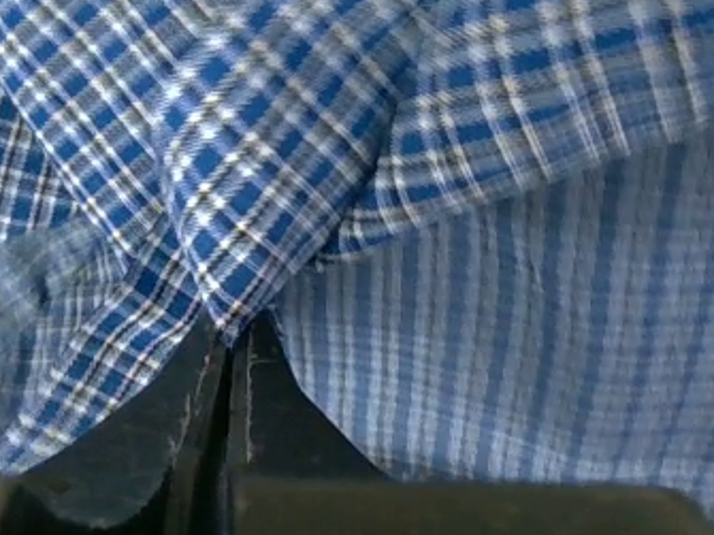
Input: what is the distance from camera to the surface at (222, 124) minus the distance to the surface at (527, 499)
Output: Looks like 9.5 cm.
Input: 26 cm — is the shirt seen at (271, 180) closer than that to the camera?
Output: Yes.
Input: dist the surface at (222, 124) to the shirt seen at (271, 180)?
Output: approx 1.2 cm
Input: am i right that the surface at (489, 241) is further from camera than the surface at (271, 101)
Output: Yes.
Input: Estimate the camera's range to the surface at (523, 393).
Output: That's 17.9 cm.
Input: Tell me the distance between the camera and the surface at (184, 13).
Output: Estimated at 13.3 cm.
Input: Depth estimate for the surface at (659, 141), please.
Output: About 14.4 cm from the camera.
